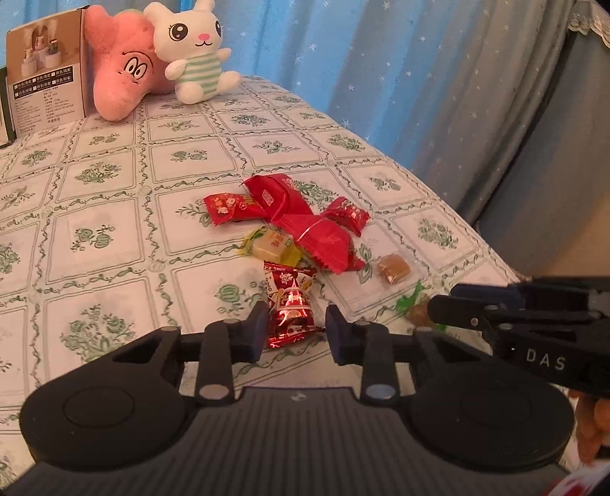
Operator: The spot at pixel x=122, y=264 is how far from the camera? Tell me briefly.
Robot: 17.1 cm, roughly.
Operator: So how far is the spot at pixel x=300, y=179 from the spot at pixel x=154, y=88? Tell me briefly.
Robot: 31.4 cm
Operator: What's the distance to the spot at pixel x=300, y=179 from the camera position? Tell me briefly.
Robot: Estimated at 28.6 cm.
